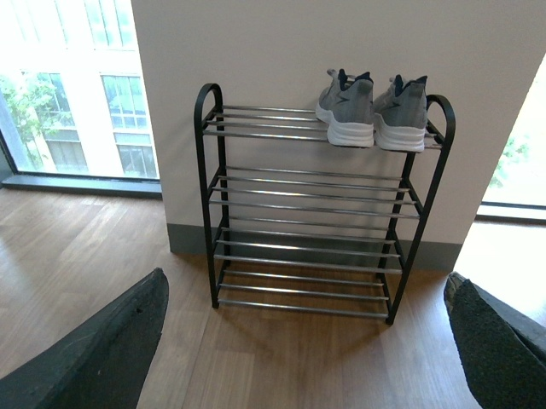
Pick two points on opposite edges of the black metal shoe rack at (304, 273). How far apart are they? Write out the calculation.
True span ≈ 45.6 cm
Edge pixels: (201, 198), (430, 210)
Span in the image = √((430 − 201)² + (210 − 198)²) = 229 px
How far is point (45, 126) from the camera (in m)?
1.437
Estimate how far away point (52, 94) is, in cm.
136.5
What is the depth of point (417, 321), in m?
0.862
